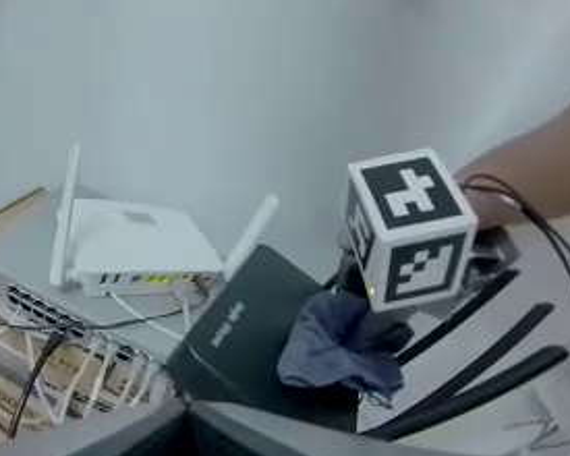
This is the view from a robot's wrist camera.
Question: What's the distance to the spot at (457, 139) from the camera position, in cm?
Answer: 42.8 cm

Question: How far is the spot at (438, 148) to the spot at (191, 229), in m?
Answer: 0.350 m

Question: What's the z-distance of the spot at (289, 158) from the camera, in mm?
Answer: 441 mm

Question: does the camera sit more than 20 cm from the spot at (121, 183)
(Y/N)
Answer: Y

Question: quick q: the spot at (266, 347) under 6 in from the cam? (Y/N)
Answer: N

